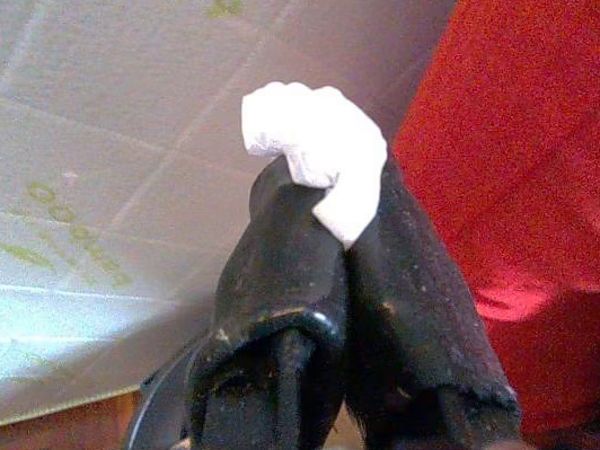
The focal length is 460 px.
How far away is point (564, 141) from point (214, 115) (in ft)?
0.681

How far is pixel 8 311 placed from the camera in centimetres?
44.0

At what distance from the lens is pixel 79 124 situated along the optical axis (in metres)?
0.278

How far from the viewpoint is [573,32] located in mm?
144

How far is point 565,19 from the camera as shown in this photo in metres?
0.143

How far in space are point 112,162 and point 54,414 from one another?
62.6 centimetres

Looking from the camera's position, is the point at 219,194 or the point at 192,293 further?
the point at 192,293

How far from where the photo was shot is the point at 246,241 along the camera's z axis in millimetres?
63

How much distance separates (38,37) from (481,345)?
0.255 m

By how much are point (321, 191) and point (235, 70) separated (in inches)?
9.08

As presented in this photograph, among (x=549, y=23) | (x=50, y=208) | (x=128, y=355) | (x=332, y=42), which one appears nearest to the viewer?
(x=549, y=23)

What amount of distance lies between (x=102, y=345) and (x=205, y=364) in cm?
56.7

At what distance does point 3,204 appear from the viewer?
31.9 cm

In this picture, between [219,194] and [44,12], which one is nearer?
[44,12]

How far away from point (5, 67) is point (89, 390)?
59.3 centimetres

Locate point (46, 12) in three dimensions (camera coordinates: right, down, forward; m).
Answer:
(-0.121, -0.102, 0.220)

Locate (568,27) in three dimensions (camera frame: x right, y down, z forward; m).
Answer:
(0.089, -0.065, 0.144)

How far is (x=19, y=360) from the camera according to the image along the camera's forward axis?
0.539 m

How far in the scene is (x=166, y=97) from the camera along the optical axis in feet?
0.910

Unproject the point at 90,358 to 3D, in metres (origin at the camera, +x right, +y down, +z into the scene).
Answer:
(-0.264, 0.168, 0.585)

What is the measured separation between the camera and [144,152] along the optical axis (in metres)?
0.311

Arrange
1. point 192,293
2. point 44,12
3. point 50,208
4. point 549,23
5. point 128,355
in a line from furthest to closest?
point 128,355 → point 192,293 → point 50,208 → point 44,12 → point 549,23

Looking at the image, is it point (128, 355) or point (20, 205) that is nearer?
point (20, 205)
